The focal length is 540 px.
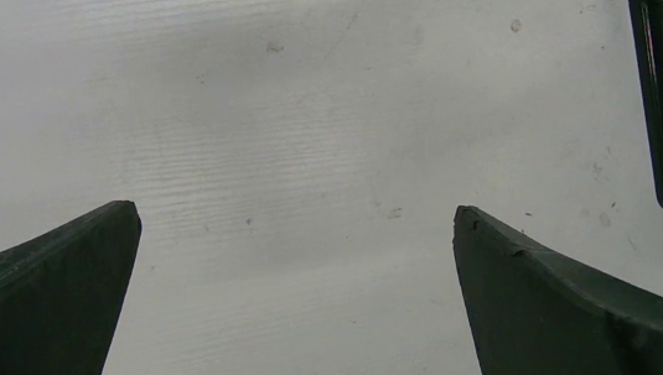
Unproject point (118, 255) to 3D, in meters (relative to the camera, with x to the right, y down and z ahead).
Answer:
(-0.053, 0.017, 0.134)

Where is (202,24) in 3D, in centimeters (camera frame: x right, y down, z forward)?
(-6.6, -8.4, 26.7)

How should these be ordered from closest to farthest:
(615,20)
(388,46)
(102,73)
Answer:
(102,73) < (388,46) < (615,20)

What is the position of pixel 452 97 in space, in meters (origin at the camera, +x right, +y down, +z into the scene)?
(0.069, -0.052, 0.307)

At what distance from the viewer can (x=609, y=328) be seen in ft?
0.242

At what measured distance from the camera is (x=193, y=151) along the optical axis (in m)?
0.287

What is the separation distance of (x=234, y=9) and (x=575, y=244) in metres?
0.260

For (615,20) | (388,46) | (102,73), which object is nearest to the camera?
(102,73)

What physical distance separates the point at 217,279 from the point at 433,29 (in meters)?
0.187

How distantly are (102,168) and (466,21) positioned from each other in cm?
21.4

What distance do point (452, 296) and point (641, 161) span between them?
0.148 metres

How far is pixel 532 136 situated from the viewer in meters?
0.325

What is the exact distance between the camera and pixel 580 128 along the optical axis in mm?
330

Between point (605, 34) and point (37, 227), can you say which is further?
point (605, 34)

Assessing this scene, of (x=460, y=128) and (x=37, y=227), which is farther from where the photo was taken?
(x=460, y=128)

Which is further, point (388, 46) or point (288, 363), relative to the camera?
point (288, 363)

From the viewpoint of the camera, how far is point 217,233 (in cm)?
30.4

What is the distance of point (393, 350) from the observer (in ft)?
1.163

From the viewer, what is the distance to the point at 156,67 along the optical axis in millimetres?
269

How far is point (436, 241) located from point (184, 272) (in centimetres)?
15.2

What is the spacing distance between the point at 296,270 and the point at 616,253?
0.706 ft

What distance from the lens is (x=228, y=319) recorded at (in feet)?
1.061

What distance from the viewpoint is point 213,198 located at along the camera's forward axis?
298mm
